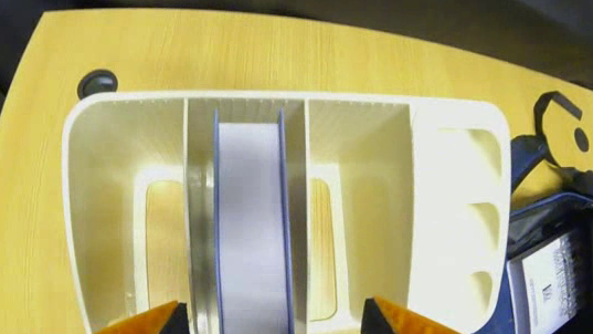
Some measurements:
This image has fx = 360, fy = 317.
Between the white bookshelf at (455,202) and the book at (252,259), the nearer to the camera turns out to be the book.
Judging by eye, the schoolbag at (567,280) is 38 cm from the camera.
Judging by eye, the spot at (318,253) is 38 cm from the camera.
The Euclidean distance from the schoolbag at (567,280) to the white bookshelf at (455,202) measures 35 cm.
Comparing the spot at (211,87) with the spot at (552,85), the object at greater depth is the spot at (552,85).
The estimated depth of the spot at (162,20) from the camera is 42 cm.
